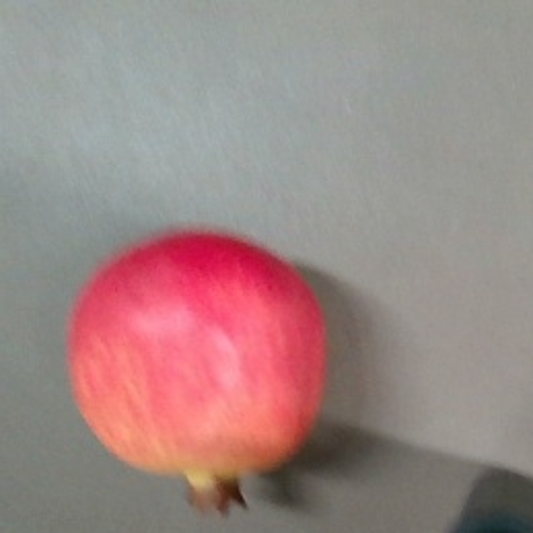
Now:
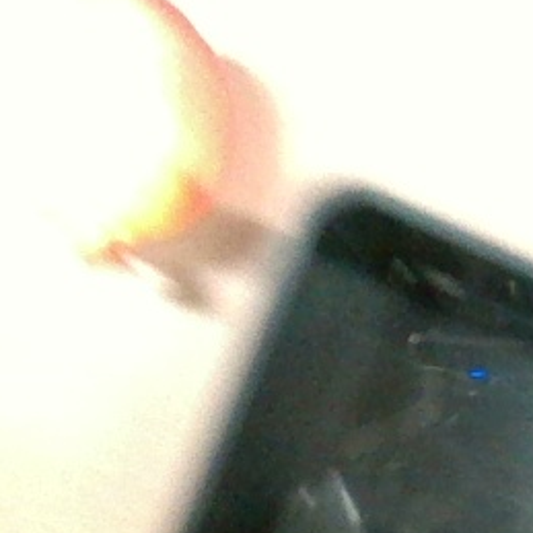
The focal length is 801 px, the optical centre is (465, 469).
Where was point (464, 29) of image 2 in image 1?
out of view
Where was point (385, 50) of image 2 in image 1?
[478, 275]
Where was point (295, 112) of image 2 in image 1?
[391, 333]
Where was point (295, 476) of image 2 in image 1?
out of view
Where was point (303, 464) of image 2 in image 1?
out of view
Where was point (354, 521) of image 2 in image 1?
out of view
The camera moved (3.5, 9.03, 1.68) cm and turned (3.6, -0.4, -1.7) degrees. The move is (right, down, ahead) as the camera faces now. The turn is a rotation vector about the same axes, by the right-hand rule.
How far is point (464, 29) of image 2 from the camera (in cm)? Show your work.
Match in image 1: out of view, so can't triangulate
Depth by eye: about 26.3 cm
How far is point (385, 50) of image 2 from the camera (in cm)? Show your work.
Match in image 1: (478, 275)
Lens distortion: small
Without the rotation = (478, 275) rotated by (-3.6, 0.4, 1.7) degrees = (488, 328)
Disparity in y = 328 - 50 = 278 px
Pixels from centre = 328 - 469 = -141 px
Depth = (focal length * move down - pixels from centre * move ahead) / disparity = (801 * 9.03 - (-141) * 1.68) / 278 = (7233.03 - (-236.88)) / 278 = 7469.91 / 278 = 26.9 cm
